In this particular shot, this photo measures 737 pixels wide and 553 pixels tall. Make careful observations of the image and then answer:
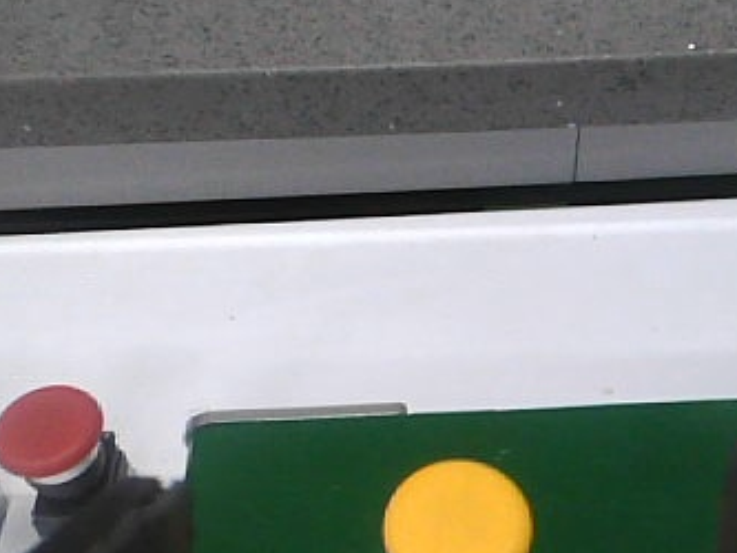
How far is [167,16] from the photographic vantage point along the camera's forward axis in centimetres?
52.1

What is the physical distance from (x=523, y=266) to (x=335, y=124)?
114mm

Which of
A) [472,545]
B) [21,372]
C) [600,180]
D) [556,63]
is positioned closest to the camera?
[472,545]

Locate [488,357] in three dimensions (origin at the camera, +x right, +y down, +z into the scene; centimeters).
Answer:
(5.4, 3.7, 49.1)

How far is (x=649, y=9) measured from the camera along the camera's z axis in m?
0.495

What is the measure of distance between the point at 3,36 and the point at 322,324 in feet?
0.644

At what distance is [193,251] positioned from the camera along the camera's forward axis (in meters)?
0.553

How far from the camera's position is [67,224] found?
572mm

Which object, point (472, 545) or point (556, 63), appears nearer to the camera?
point (472, 545)

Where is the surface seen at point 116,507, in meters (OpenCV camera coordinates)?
(-0.023, 0.022, 0.104)

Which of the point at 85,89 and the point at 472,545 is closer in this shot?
the point at 472,545

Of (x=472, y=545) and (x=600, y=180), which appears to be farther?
(x=600, y=180)

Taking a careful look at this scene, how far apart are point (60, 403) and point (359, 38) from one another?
0.211 metres

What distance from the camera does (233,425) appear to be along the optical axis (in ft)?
1.289

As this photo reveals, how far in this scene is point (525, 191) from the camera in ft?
1.822

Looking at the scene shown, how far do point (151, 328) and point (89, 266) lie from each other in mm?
55

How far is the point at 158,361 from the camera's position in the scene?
1.663 feet

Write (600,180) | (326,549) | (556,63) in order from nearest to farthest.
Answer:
1. (326,549)
2. (556,63)
3. (600,180)

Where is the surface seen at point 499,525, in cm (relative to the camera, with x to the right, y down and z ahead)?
(3.5, 6.7, 28.7)

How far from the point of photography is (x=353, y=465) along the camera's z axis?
0.378 m

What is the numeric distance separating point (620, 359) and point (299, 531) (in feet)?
0.614

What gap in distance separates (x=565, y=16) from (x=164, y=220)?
227mm

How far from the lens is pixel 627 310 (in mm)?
502
